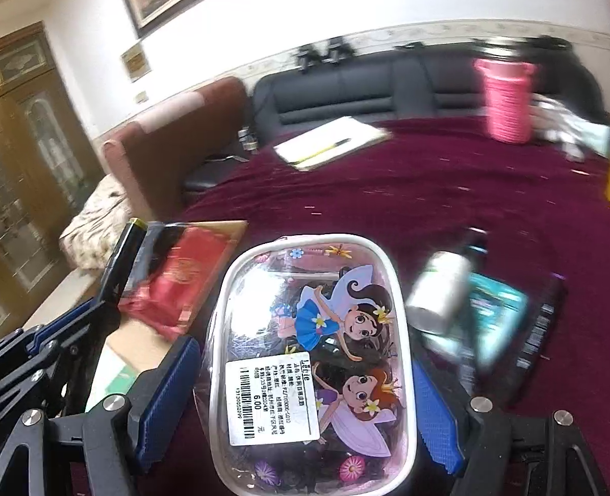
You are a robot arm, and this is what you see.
teal packet position in the image: 499,317
pixel of the notebook: 333,140
depth to the white bottle: 0.2 meters
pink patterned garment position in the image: not in this picture
pixel of the pink cup: 506,99
